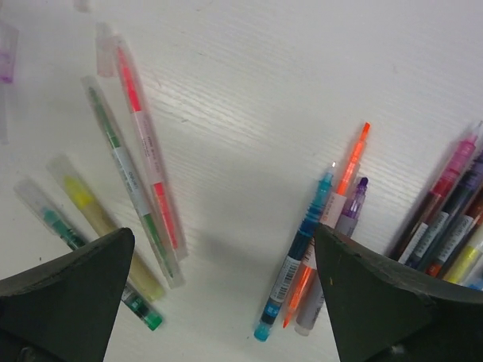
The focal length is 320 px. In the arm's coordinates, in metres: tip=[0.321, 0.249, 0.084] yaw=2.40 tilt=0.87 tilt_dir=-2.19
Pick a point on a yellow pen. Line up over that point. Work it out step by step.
Yellow pen: at (61, 168)
Going straight down, the gripper lands at: (238, 221)
Offset right in the picture ≈ -0.125 m
Offset up in the picture ≈ 0.037 m
Picture right, in the arm's axes = (cos(yaw), sin(yaw)) = (cos(2.40), sin(2.40)) = (-0.737, 0.675)
Picture up, in the arm's axes = (-sin(yaw), cos(yaw)) = (-0.675, -0.737)
Move = offset right × picture right + offset up × picture up = -0.125 × (-0.737, 0.675) + 0.037 × (-0.675, -0.737) = (0.067, -0.112) m
Goal = tip + move = (0.321, 0.249) + (0.067, -0.112) = (0.388, 0.137) m
Length of the move = √(0.067² + (-0.112)²) = 0.131 m
Lined up to begin with (within 0.02 m)? 0.131 ≥ 0.02, so no
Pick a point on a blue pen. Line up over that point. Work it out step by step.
Blue pen: at (307, 229)
Going straight down, the gripper lands at: (238, 221)
Offset right in the picture ≈ 0.043 m
Offset up in the picture ≈ -0.005 m
Picture right, in the arm's axes = (cos(yaw), sin(yaw)) = (cos(2.40), sin(2.40)) = (-0.737, 0.675)
Picture up, in the arm's axes = (-sin(yaw), cos(yaw)) = (-0.675, -0.737)
Move = offset right × picture right + offset up × picture up = 0.043 × (-0.737, 0.675) + (-0.005) × (-0.675, -0.737) = (-0.028, 0.033) m
Goal = tip + move = (0.321, 0.249) + (-0.028, 0.033) = (0.293, 0.282) m
Length of the move = √((-0.028)² + 0.033²) = 0.043 m
Lined up to begin with (within 0.02 m)? 0.043 ≥ 0.02, so no
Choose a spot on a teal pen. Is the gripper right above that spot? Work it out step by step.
Teal pen: at (28, 190)
Going straight down, the gripper lands at: (238, 221)
Offset right in the picture ≈ -0.153 m
Offset up in the picture ≈ 0.022 m
Picture right, in the arm's axes = (cos(yaw), sin(yaw)) = (cos(2.40), sin(2.40)) = (-0.737, 0.675)
Picture up, in the arm's axes = (-sin(yaw), cos(yaw)) = (-0.675, -0.737)
Move = offset right × picture right + offset up × picture up = -0.153 × (-0.737, 0.675) + 0.022 × (-0.675, -0.737) = (0.098, -0.119) m
Goal = tip + move = (0.321, 0.249) + (0.098, -0.119) = (0.419, 0.130) m
Length of the move = √(0.098² + (-0.119)²) = 0.154 m
Lined up (within 0.02 m)? 0.154 ≥ 0.02, so no
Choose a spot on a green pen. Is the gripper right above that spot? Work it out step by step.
Green pen: at (165, 257)
Going straight down, the gripper lands at: (238, 221)
Offset right in the picture ≈ -0.051 m
Offset up in the picture ≈ -0.025 m
Picture right, in the arm's axes = (cos(yaw), sin(yaw)) = (cos(2.40), sin(2.40)) = (-0.737, 0.675)
Picture up, in the arm's axes = (-sin(yaw), cos(yaw)) = (-0.675, -0.737)
Move = offset right × picture right + offset up × picture up = -0.051 × (-0.737, 0.675) + (-0.025) × (-0.675, -0.737) = (0.054, -0.016) m
Goal = tip + move = (0.321, 0.249) + (0.054, -0.016) = (0.375, 0.233) m
Length of the move = √(0.054² + (-0.016)²) = 0.056 m
Lined up (within 0.02 m)? 0.056 ≥ 0.02, so no
